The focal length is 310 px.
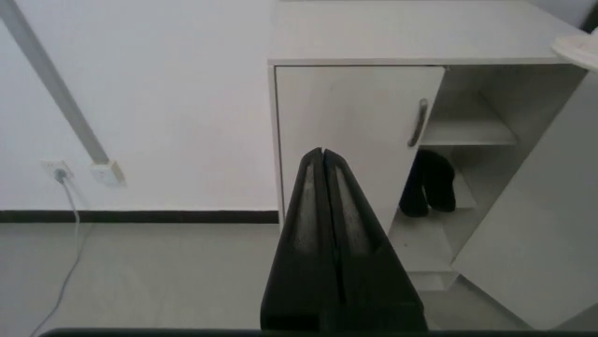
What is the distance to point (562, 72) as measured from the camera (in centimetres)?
47.7

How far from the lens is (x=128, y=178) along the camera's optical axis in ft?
2.995

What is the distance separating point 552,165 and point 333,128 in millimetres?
384

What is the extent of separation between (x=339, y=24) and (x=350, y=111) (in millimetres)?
139

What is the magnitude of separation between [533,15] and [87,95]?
92.4 centimetres

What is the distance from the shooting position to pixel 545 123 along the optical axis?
1.677 ft

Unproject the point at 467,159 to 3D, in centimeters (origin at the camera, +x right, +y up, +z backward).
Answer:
(42.1, 3.2, -75.7)

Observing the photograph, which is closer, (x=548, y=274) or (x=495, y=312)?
(x=548, y=274)

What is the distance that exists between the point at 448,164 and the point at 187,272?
0.805m

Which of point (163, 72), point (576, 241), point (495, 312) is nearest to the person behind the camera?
point (576, 241)

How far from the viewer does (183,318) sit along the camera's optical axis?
853mm

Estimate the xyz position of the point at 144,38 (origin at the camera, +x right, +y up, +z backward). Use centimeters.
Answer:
(-31.4, 27.4, -62.9)

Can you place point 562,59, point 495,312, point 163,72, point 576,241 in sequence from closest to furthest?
point 562,59
point 576,241
point 163,72
point 495,312

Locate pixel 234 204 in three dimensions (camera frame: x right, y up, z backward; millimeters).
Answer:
(-202, -103, -998)

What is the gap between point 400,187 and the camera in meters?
0.562

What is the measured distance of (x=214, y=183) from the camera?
0.926m

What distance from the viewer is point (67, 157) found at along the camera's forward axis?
33.90 inches

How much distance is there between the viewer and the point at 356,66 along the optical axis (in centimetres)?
39.3

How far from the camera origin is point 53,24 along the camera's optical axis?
24.05 inches

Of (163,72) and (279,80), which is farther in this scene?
(163,72)

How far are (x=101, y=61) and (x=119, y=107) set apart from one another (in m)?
0.114

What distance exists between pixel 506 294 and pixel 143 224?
1.079 m
